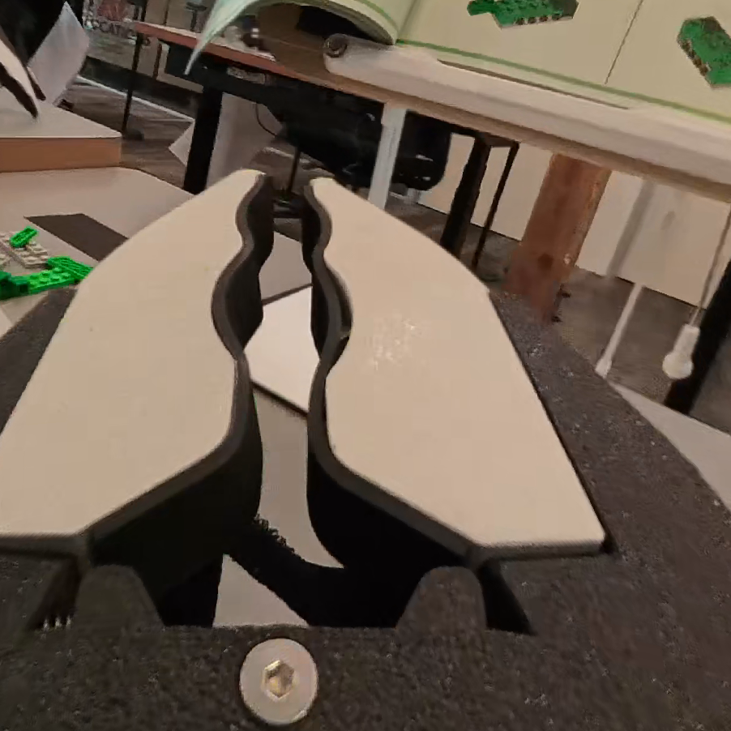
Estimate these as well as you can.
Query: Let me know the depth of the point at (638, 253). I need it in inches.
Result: Roughly 140.8in.
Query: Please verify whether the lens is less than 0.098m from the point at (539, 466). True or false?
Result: True.
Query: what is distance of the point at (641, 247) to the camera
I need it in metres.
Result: Roughly 3.560m.
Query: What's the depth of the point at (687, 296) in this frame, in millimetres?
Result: Roughly 3550mm.
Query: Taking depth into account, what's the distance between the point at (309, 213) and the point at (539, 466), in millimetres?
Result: Roughly 59mm.
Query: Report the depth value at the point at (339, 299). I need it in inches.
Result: Roughly 3.7in.
